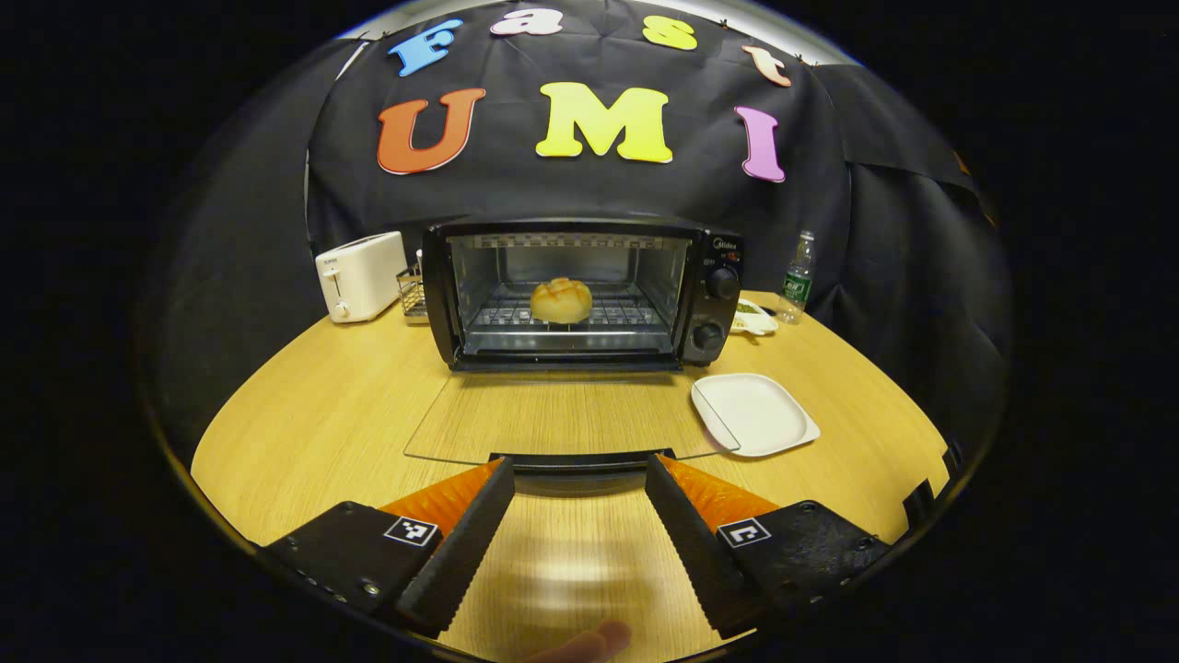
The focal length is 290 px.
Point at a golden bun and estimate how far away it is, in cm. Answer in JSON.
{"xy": [561, 300], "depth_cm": 32.0}
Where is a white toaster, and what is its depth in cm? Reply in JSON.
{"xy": [359, 274], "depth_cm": 37.7}
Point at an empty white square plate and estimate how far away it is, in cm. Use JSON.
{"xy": [755, 414], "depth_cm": 26.7}
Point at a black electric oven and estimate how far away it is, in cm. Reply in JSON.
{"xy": [714, 276], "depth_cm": 26.4}
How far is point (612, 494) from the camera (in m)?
0.195
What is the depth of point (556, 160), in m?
0.548
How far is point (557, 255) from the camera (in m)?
0.452
